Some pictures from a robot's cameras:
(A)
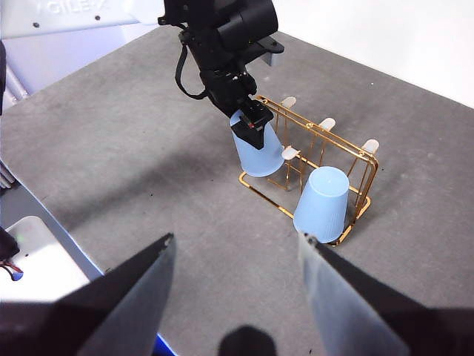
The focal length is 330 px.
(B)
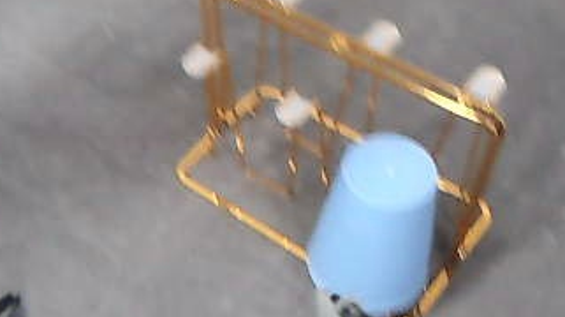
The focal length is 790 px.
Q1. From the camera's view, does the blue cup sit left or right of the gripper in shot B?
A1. right

